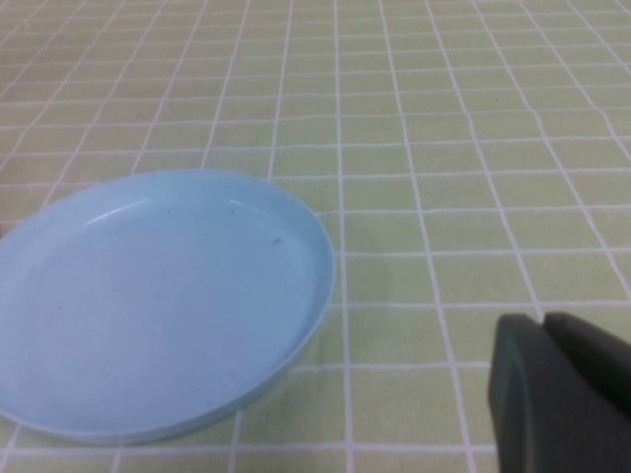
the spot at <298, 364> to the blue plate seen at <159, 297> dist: 94 millimetres
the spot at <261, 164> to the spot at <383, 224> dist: 119 millimetres
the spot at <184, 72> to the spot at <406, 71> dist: 222 millimetres
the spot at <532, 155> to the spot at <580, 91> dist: 129 millimetres
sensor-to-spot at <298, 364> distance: 301 millimetres
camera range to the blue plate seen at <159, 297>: 339 millimetres
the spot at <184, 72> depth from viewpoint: 607 millimetres
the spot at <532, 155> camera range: 448 millimetres
